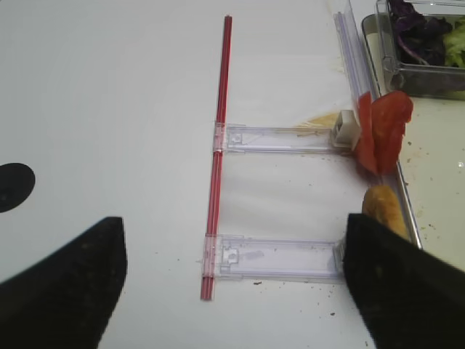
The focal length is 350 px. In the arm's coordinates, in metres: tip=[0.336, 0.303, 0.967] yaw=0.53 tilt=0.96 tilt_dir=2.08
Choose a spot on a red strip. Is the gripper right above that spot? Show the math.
Red strip: at (215, 182)
Spot straight below the gripper: (227, 333)
Gap right in the image ~ -0.012 m
Gap up in the image ~ 0.143 m
Image right, in the arm's axes = (cos(yaw), sin(yaw)) = (cos(0.53), sin(0.53)) = (0.863, 0.506)
Image up, in the arm's axes = (-sin(yaw), cos(yaw)) = (-0.506, 0.863)
Move = gap right * image right + gap up * image up = -0.012 * (0.863, 0.506) + 0.143 * (-0.506, 0.863) = (-0.083, 0.117) m
New position = tip + move = (0.336, 0.303) + (-0.083, 0.117) = (0.253, 0.420) m
Length of the move = sqrt((-0.083)**2 + 0.117**2) = 0.143 m
Lined up (within 0.02 m)? 0.143 >= 0.02, so no
